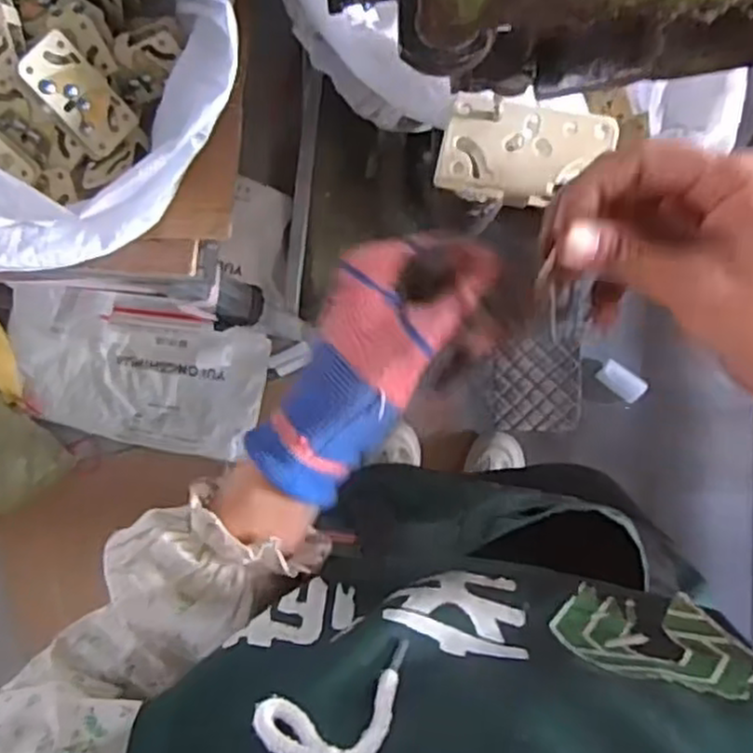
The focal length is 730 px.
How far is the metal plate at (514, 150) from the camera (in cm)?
34.5
